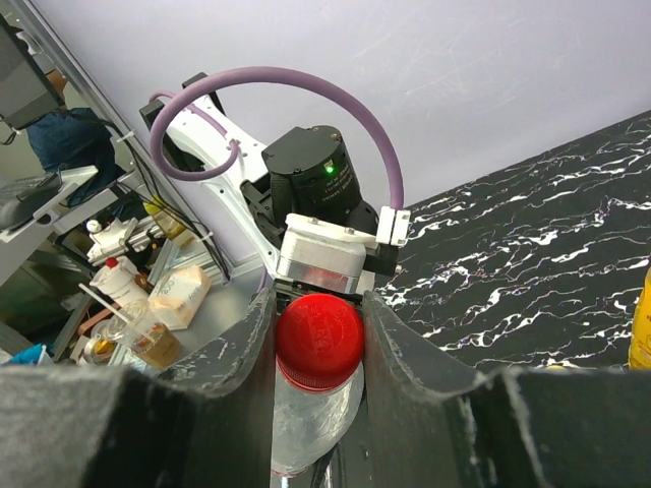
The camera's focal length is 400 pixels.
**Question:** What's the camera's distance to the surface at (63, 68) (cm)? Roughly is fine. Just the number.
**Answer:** 69

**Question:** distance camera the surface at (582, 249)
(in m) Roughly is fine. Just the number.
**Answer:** 0.59

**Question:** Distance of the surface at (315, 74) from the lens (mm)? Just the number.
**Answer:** 749

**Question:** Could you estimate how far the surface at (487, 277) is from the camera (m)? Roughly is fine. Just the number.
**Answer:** 0.62

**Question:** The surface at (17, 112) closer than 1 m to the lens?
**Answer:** yes

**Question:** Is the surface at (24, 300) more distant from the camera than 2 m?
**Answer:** yes

